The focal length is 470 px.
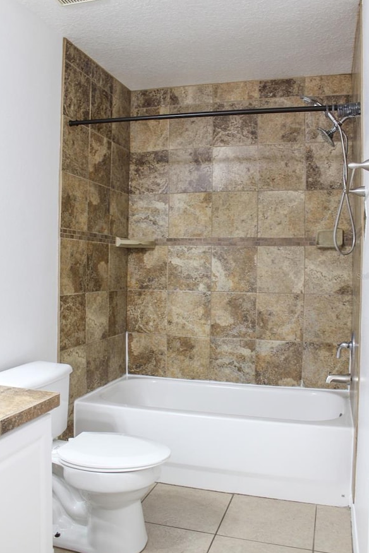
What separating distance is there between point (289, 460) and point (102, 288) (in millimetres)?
1531

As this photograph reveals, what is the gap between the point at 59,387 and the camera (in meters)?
2.22

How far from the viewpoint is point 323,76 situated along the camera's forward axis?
3059 mm

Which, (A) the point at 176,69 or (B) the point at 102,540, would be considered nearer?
(B) the point at 102,540

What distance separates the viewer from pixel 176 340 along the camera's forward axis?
11.0 feet

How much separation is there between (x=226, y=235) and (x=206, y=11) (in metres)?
1.39

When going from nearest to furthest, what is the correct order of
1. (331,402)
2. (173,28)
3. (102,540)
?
(102,540) < (173,28) < (331,402)

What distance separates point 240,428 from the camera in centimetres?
249

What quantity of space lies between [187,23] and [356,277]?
5.23 feet

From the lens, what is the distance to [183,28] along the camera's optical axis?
8.11 feet

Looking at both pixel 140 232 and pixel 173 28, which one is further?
pixel 140 232

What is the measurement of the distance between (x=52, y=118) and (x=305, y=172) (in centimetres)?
161

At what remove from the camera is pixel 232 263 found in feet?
10.5

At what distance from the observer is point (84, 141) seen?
2.81 metres

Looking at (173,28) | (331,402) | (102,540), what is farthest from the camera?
(331,402)

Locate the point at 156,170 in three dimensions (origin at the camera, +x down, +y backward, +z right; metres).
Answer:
(-0.77, -3.39, -0.20)

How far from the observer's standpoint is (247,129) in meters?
3.17

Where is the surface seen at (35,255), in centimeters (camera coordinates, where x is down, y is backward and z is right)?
(-10, -238, -76)

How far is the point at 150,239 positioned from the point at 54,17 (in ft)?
5.00

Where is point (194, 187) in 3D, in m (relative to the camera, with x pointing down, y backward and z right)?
(-0.63, -3.29, 0.07)

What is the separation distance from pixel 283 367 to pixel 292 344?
0.54 ft

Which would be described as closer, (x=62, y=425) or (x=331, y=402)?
(x=62, y=425)

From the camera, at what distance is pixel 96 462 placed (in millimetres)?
1896
